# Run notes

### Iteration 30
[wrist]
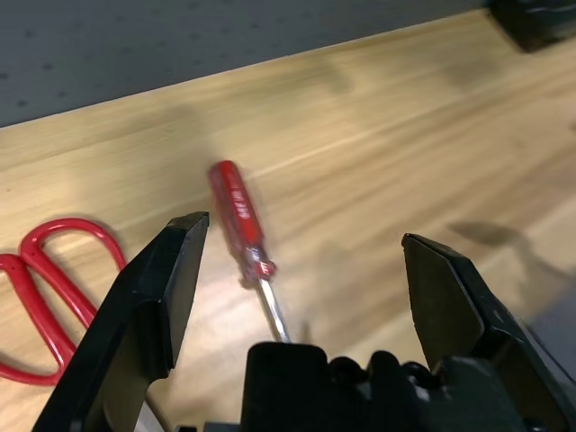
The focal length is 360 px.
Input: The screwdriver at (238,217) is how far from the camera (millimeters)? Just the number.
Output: 233

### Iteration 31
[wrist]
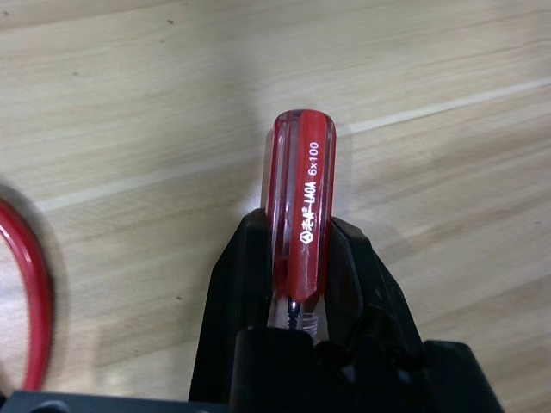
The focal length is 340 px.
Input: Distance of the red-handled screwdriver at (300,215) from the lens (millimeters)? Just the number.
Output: 107
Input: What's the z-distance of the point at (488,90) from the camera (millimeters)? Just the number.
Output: 140

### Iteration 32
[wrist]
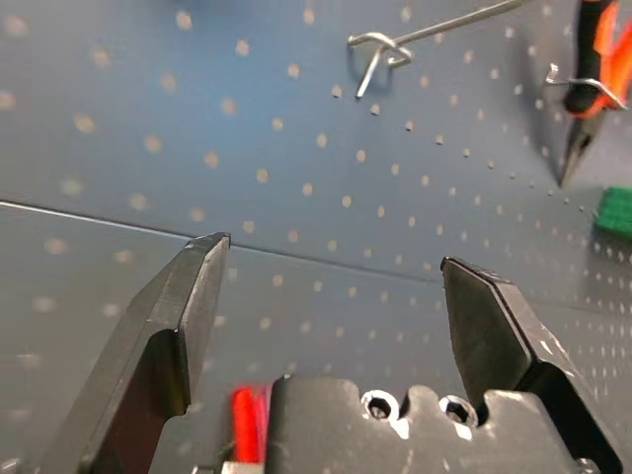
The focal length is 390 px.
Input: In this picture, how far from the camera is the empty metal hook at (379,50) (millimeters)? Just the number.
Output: 191
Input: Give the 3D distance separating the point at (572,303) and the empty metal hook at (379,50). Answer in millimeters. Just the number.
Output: 270
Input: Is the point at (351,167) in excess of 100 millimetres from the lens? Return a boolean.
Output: true
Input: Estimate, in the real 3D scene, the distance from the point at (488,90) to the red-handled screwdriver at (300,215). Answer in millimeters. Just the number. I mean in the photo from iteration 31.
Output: 101
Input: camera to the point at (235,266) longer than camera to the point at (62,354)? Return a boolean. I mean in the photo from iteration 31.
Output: false
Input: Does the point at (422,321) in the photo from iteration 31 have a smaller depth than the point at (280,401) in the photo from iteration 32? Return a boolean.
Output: false
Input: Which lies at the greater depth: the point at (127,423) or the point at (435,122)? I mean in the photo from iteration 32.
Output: point at (435,122)
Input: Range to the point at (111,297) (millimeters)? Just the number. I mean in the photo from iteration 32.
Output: 168
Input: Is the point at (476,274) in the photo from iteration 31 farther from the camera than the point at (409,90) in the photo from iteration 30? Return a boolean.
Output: false
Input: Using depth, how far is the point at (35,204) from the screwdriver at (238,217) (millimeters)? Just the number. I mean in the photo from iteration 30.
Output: 135
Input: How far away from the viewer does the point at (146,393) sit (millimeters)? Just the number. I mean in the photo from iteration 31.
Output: 117
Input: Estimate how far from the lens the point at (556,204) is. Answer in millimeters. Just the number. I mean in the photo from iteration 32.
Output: 288
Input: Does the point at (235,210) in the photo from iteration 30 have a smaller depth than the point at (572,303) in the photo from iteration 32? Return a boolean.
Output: true
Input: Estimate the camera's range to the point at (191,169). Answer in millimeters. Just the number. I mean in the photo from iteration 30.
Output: 258
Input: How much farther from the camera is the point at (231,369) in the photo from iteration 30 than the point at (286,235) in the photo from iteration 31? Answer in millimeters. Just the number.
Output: 99
